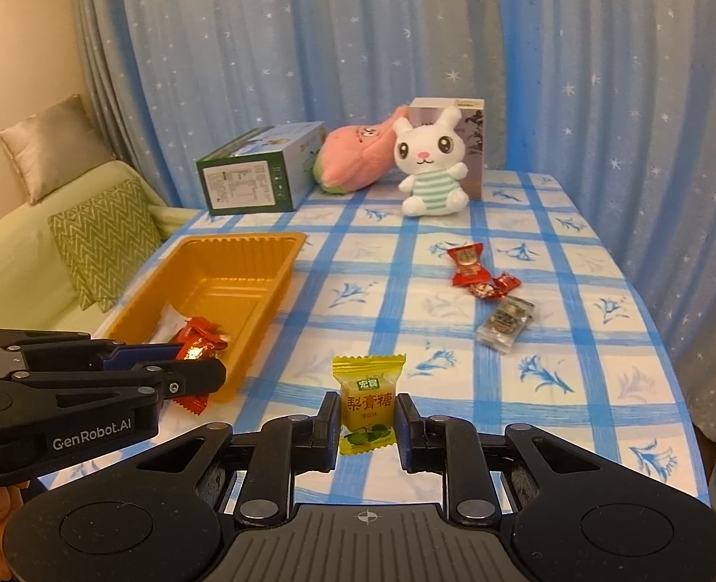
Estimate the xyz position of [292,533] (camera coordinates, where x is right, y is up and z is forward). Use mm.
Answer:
(-11, -38, 49)

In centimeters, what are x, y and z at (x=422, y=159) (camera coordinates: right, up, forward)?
(10.6, 21.9, 58.5)

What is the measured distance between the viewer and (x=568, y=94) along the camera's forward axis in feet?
2.136

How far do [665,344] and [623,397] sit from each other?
2.859 ft

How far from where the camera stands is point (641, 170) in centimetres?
62.6

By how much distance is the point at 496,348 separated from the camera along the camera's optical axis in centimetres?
38.5

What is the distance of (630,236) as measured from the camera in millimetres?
723

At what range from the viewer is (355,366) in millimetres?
139

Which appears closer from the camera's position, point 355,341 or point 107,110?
point 355,341

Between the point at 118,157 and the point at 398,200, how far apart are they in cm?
139.8

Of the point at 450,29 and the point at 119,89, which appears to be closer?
the point at 450,29

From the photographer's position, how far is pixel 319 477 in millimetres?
297

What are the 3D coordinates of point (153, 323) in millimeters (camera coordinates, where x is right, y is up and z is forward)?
(-283, -41, 457)

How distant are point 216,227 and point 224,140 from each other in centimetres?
63.8

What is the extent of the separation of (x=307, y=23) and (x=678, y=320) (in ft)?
4.450

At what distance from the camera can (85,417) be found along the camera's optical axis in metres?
0.091

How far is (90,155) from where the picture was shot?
3.875 feet

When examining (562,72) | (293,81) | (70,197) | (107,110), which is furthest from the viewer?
(107,110)

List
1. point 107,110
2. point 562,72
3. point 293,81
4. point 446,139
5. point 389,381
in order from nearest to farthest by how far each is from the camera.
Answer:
point 389,381
point 446,139
point 562,72
point 293,81
point 107,110

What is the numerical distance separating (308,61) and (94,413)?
3.453 ft

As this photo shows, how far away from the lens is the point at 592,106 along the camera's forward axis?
2.011ft

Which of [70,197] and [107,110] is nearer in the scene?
[70,197]

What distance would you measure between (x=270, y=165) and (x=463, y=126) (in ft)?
1.191
